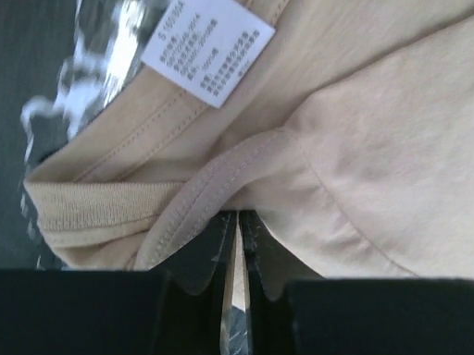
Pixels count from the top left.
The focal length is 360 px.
Q1. Does the cloth near (375, 136) show up to the left of the hand in the frame?
A1. No

Q2. Is the cloth near (375, 136) on the right-hand or left-hand side of the white care label near (206, 41) in this picture?
A2. Right

Q3. In the wrist camera image, which vertical direction is the cloth near (375, 136) from the white care label near (206, 41)? Reply with down or up.
A3. Down

